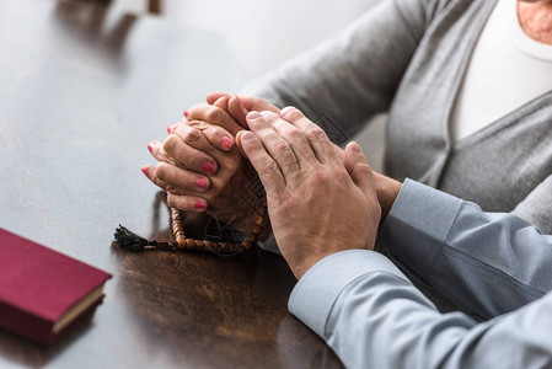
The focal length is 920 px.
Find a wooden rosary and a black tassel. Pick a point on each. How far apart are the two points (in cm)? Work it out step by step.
Wooden rosary: at (191, 244), depth ≈ 98.5 cm
Black tassel: at (130, 240), depth ≈ 95.8 cm
Offset across the image ≈ 6.1 cm
Depth offset = 98.5 - 95.8 = 2.7 cm
Total distance = sqrt(offset across the image^2 + depth offset^2) = sqrt(6.1^2 + 2.7^2) = 6.7 cm
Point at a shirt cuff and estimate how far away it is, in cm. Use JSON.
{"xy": [332, 284], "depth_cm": 90.0}
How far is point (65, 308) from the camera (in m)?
0.808
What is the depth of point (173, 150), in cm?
107.3
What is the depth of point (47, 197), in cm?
99.7
